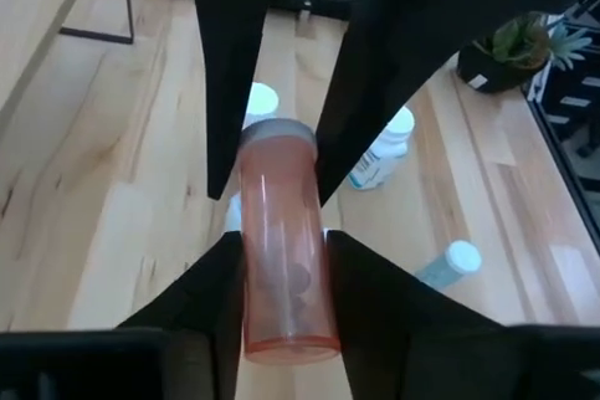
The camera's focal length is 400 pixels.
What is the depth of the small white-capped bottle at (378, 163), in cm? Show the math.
Actual span: about 8.8 cm
Endpoints: (358, 189), (413, 118)
Span in pixels = sqrt((413 - 358)^2 + (189 - 118)^2) = 90 px
Depth = focal length * actual span / span in pixels = 400 * 8.8 / 90 = 39.1 cm
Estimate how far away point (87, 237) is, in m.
0.34
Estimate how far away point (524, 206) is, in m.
0.43
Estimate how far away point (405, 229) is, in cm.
39.4
